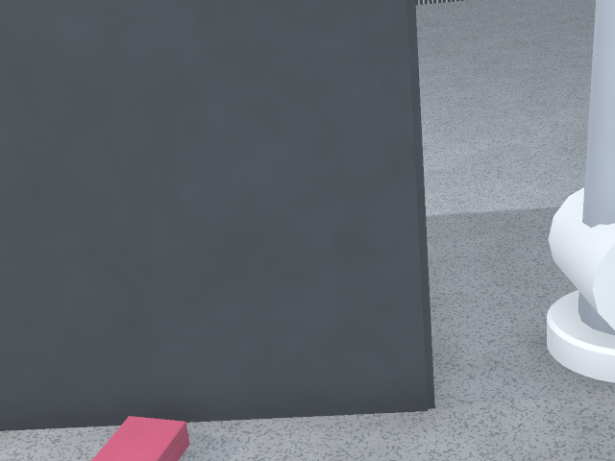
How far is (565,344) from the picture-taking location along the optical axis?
2.630 ft

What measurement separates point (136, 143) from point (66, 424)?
10.80 inches

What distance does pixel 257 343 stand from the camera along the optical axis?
757 millimetres

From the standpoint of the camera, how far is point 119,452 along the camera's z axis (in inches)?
28.12

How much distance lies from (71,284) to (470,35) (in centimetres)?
193.2

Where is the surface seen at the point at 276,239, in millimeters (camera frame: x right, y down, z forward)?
(-25, 7, 721)

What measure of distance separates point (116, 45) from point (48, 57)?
0.054m

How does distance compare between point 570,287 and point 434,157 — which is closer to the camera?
point 570,287

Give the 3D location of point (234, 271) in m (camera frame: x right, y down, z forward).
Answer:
(-0.060, 0.034, 0.733)

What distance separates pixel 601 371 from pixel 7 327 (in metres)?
0.515

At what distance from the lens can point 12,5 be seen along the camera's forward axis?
26.14 inches

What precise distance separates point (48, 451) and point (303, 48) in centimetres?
40.6

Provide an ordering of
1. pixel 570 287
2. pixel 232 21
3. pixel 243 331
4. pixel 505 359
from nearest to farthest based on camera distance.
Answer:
pixel 232 21
pixel 243 331
pixel 505 359
pixel 570 287

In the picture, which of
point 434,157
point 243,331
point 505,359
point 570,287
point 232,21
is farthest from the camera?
point 434,157

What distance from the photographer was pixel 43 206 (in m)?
0.722

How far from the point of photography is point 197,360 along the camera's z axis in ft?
2.514

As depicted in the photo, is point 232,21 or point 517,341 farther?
point 517,341

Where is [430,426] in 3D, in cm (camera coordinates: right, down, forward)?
(10.4, 16.5, 74.9)

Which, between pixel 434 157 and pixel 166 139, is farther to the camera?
pixel 434 157

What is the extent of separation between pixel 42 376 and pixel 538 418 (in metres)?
0.427

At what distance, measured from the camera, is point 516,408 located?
0.763 metres

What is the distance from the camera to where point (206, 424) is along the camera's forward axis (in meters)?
0.785

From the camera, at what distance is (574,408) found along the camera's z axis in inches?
29.71
